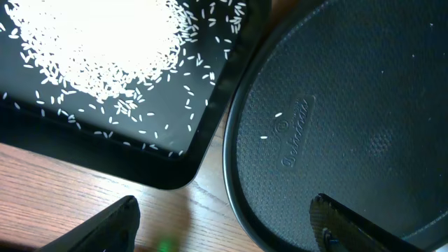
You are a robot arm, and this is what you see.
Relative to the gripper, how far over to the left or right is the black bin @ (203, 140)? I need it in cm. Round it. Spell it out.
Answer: Left two centimetres
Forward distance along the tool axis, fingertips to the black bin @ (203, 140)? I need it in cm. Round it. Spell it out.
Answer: Eleven centimetres
